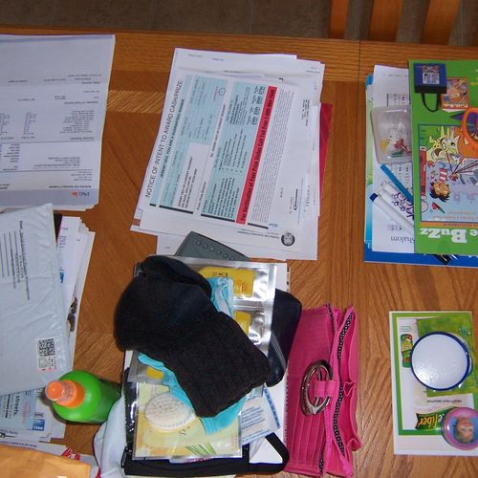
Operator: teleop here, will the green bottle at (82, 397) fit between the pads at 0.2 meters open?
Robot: Yep
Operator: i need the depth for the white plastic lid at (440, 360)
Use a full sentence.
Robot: From the lens, the white plastic lid at (440, 360) is about 1.2 meters away.
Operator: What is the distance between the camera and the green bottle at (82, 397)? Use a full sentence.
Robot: The green bottle at (82, 397) has a depth from the camera of 1.1 meters.
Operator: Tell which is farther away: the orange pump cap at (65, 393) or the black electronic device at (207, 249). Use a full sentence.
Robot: Depth comparison of the orange pump cap at (65, 393) and the black electronic device at (207, 249): the farther is the black electronic device.
